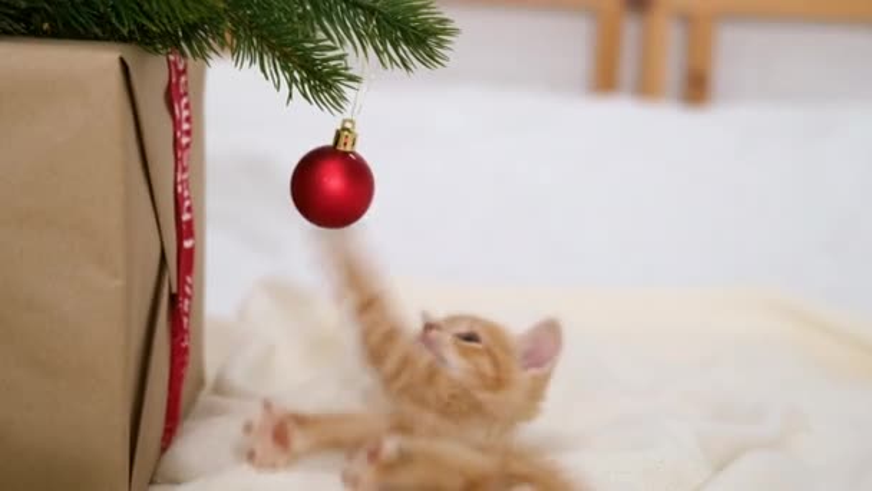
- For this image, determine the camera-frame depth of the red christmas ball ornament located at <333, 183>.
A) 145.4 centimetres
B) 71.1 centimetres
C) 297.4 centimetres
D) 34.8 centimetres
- B)
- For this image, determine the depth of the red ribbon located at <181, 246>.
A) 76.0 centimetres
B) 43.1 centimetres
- A)
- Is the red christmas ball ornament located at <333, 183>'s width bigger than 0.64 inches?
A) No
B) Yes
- B)
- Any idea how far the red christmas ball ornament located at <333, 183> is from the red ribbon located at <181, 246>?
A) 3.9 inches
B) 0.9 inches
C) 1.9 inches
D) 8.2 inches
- A)
